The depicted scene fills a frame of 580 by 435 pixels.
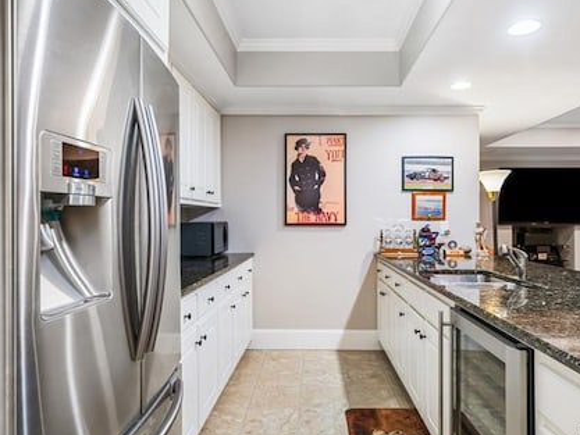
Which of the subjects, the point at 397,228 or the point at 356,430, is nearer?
the point at 356,430

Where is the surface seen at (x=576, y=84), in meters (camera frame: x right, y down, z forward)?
(2.20, -1.02, 3.00)

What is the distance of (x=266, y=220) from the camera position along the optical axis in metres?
4.08

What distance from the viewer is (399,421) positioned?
248 cm

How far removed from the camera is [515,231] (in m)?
6.73

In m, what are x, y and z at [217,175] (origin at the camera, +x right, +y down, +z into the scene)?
(-0.66, -0.39, 3.91)

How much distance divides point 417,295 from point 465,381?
0.83 metres

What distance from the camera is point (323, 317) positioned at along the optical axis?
13.2 ft

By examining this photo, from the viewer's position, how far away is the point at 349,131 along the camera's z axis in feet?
13.1

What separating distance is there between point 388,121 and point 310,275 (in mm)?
1704

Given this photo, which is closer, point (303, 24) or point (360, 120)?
point (303, 24)

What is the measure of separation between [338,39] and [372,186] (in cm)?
143

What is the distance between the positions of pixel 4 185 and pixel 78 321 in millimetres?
315

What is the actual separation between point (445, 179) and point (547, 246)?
4092 mm

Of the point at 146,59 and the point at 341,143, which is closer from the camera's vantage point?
the point at 146,59

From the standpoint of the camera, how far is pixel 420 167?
3967 millimetres

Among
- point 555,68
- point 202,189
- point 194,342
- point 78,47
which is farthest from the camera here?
point 202,189

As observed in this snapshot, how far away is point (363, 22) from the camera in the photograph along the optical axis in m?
2.92

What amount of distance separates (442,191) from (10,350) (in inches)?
150

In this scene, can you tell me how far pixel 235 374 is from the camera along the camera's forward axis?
3361 millimetres

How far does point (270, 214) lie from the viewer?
4.07 m

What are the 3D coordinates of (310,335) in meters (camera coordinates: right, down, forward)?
(0.22, 1.15, 4.01)

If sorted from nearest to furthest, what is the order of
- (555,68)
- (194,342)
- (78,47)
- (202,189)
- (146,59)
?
(78,47)
(146,59)
(194,342)
(555,68)
(202,189)
